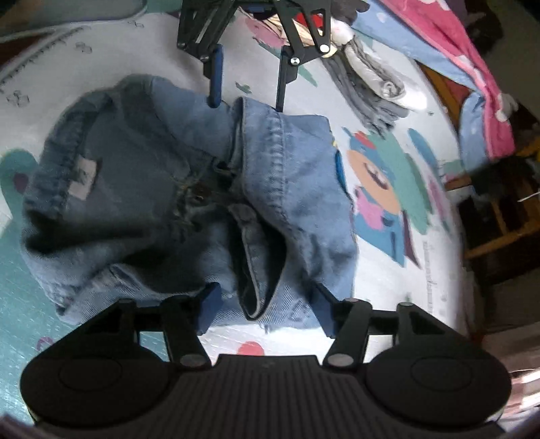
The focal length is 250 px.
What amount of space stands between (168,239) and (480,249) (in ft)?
3.546

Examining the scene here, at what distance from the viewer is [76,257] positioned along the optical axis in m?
0.113

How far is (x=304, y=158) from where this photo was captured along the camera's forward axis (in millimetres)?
199

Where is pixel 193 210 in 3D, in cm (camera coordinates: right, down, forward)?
(-5.1, -1.3, 17.5)

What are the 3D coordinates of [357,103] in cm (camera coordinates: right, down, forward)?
(20.4, -27.5, 48.4)

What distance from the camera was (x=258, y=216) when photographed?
16.9 centimetres

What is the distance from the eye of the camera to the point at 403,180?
537mm

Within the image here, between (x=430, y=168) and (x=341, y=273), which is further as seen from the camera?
(x=430, y=168)

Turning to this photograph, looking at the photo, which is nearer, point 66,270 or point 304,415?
point 304,415

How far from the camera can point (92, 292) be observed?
11.3 centimetres

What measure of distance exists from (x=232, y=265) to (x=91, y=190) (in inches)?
4.22

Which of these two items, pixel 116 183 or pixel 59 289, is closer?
pixel 59 289

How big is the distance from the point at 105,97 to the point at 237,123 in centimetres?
11.4

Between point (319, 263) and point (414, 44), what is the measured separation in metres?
0.840

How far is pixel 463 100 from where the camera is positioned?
0.638 m

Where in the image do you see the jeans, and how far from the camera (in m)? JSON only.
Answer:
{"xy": [189, 189], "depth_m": 0.181}

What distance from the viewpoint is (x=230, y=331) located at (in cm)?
18.2

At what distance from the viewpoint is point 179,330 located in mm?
70
